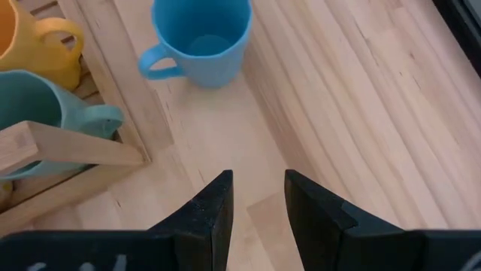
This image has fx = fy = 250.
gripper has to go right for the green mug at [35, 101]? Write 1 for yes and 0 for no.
0
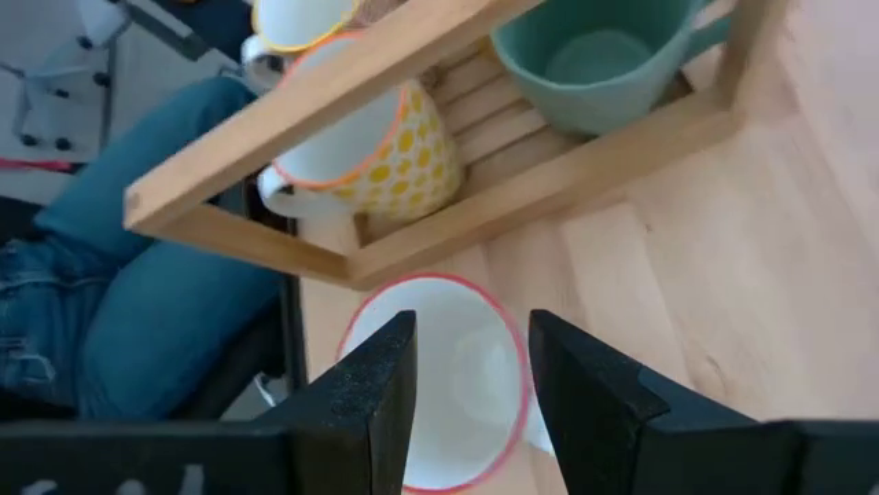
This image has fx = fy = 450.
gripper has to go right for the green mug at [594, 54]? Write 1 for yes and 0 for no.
1
